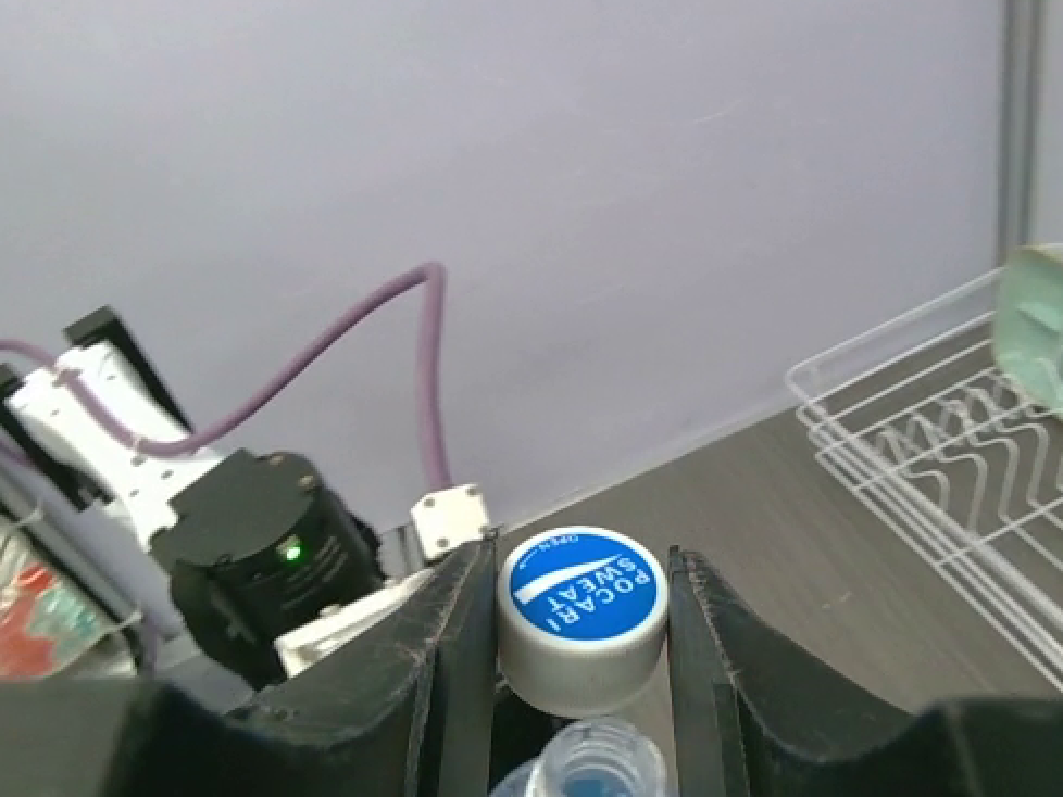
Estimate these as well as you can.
What's the actual width across the cap seen at (583, 591)?
21 mm
Longest side of the cap seen at (583, 591) — how long?
31 mm
Can you measure the cap seen at (583, 591) to the rack seen at (1018, 509)?
668 mm
I'd like to know which is nearer the camera: the cap seen at (583, 591) or the rack seen at (1018, 509).
the cap
